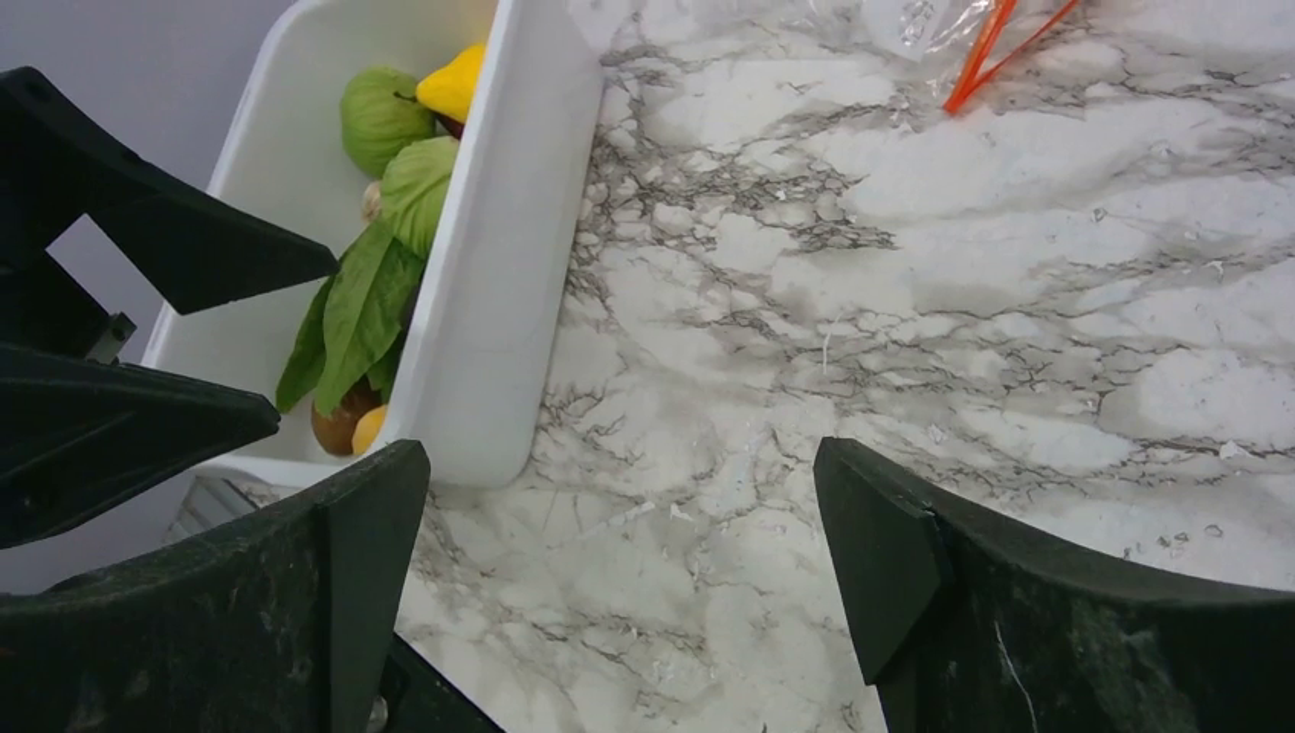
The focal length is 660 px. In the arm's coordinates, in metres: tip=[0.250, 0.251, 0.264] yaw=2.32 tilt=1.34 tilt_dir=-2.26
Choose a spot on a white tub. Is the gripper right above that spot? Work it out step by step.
White tub: pixel (474, 365)
Where the gripper would land: (867, 574)
Offset right in the image ≈ -0.201 m
Offset up in the image ≈ 0.129 m
Image right, in the arm's axes = (cos(yaw), sin(yaw)) = (cos(2.32), sin(2.32)) = (-0.681, 0.732)
Image up, in the arm's axes = (-sin(yaw), cos(yaw)) = (-0.732, -0.681)
Move = offset right * image right + offset up * image up = -0.201 * (-0.681, 0.732) + 0.129 * (-0.732, -0.681) = (0.042, -0.235) m
New position = tip + move = (0.250, 0.251) + (0.042, -0.235) = (0.292, 0.016) m
Distance to move = sqrt(0.042^2 + (-0.235)^2) = 0.239 m
Lined up (within 0.02 m)? 0.239 >= 0.02, so no
